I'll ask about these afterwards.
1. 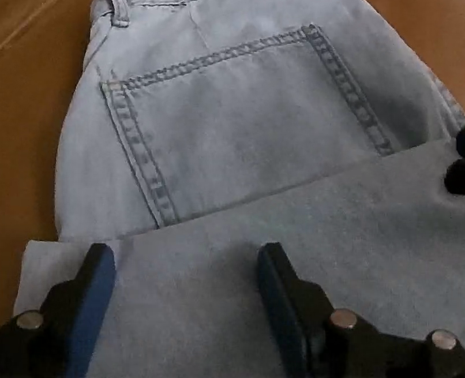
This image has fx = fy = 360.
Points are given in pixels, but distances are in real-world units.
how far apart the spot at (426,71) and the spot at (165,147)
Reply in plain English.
The vector from the spot at (426,71) to the spot at (165,147) has a length of 0.135 meters.
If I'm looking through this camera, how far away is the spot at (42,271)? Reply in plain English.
The spot at (42,271) has a depth from the camera of 0.110 meters.
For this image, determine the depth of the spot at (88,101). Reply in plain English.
As far as I can tell, the spot at (88,101) is 0.158 meters from the camera.
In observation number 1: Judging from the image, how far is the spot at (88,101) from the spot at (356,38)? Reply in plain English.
The segment joining the spot at (88,101) and the spot at (356,38) has a length of 0.143 meters.
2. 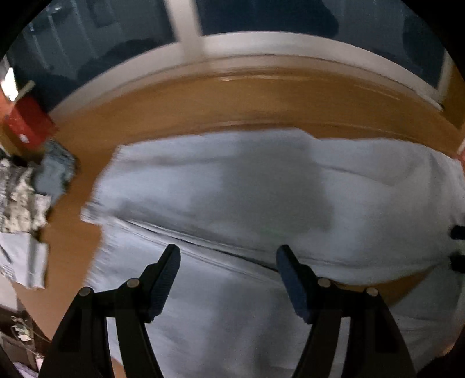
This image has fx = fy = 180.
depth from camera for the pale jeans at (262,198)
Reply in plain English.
From the lens, the pale jeans at (262,198) are about 0.159 meters away.
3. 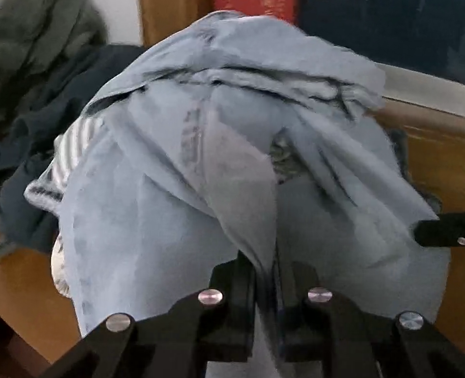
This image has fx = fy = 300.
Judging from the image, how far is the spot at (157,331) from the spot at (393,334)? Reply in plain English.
Measured in 3D, the distance from the spot at (157,331) to the spot at (393,334) is 0.060 meters.
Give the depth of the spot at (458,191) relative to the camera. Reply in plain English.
The distance from the camera to the spot at (458,191) is 0.359 meters.
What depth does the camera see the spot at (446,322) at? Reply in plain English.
Measured from the camera, the spot at (446,322) is 0.248 meters away.
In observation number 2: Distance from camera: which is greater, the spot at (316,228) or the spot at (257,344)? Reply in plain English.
Of the spot at (316,228) and the spot at (257,344), the one with the larger depth is the spot at (316,228).
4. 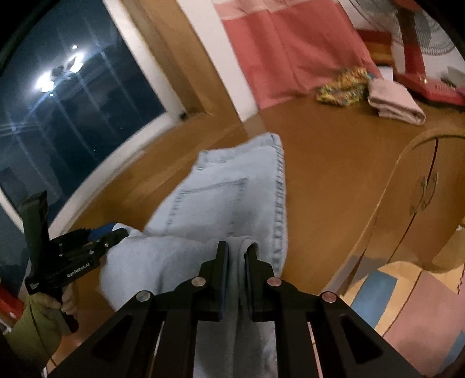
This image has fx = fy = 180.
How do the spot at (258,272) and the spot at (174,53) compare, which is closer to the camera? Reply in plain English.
In the comparison between the spot at (258,272) and the spot at (174,53), the closer to the camera is the spot at (258,272).
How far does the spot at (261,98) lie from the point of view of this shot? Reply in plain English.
The spot at (261,98) is at a depth of 0.545 meters.
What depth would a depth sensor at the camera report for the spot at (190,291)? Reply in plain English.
The distance from the camera to the spot at (190,291) comes out to 0.072 meters.
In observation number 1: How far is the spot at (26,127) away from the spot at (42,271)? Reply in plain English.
Measured in 3D, the distance from the spot at (26,127) to the spot at (42,271) is 0.119 meters.
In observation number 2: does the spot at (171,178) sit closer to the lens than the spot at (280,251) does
Nope.
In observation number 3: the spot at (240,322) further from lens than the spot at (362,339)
Yep.
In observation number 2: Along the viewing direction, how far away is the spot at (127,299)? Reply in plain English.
In camera coordinates, the spot at (127,299) has a depth of 0.061 meters.
